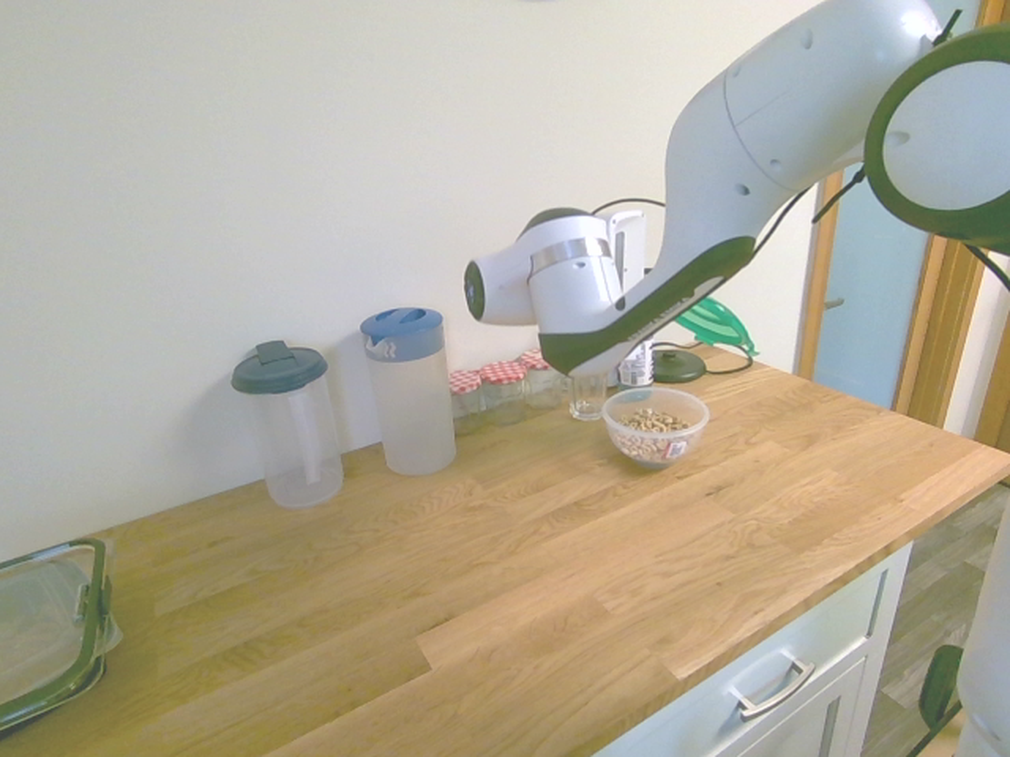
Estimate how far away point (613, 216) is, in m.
0.778
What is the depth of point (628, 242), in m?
0.808
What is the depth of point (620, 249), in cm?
80.6
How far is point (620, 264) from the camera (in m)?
0.810
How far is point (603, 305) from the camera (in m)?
0.630
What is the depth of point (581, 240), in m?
0.640
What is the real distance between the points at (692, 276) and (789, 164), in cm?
11.1
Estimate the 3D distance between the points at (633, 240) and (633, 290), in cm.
26.7
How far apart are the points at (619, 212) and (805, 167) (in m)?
0.357
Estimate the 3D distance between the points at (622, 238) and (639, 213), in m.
0.041
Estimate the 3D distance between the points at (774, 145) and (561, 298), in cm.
25.5
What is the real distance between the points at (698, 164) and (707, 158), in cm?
0.9
